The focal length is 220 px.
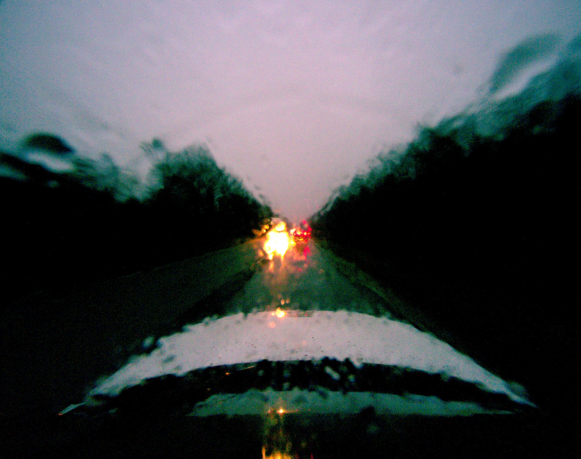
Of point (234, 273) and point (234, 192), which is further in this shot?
point (234, 192)

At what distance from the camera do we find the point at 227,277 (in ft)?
23.5

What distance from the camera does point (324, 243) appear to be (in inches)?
899

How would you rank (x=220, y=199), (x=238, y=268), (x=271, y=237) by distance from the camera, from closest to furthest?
(x=238, y=268) < (x=220, y=199) < (x=271, y=237)

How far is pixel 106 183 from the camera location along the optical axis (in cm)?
1189

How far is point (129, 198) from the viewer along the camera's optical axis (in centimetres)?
1327

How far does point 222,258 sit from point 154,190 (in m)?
13.3

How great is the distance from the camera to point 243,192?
3700cm

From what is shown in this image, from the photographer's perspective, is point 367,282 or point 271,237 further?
point 271,237

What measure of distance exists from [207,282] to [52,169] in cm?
875

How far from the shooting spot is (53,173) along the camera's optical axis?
9.07 meters

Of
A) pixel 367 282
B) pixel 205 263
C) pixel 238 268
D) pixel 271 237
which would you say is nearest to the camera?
pixel 367 282

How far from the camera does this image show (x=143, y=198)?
16298 mm

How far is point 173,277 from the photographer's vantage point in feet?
23.1

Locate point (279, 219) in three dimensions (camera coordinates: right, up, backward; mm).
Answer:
(-2978, 1770, -42598)

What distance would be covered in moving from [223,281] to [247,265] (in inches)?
120

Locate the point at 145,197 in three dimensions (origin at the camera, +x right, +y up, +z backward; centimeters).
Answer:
(-1123, 230, -1636)

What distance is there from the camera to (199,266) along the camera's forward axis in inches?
355

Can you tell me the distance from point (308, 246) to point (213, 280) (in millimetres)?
17081

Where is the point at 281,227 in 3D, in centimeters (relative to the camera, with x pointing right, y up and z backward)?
(-254, 10, -4111)

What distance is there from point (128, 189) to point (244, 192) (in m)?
23.5

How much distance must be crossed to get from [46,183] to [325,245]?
57.0ft

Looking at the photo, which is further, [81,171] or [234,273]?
[81,171]
